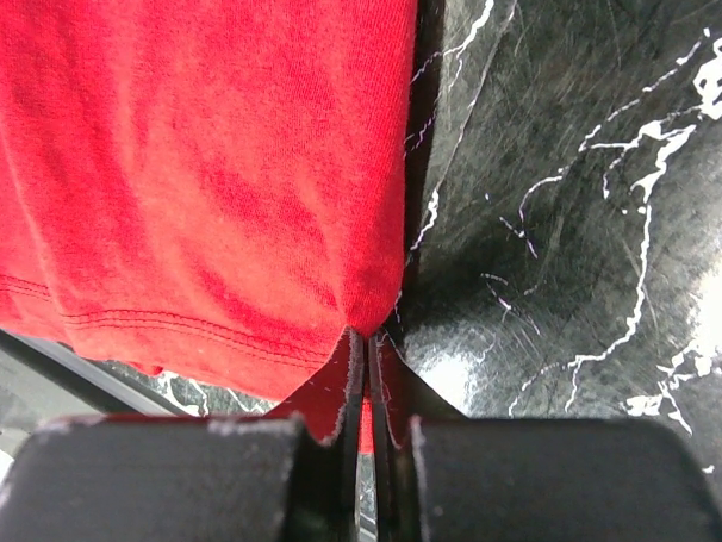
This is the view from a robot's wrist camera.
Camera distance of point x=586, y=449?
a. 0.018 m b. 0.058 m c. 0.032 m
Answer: c.
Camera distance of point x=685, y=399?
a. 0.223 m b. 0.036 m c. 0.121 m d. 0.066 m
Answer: c.
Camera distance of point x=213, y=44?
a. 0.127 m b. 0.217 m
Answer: a.
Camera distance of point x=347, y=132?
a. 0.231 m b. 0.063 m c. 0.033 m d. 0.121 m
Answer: d.
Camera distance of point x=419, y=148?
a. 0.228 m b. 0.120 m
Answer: b.
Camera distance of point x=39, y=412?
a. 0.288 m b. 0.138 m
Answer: a.
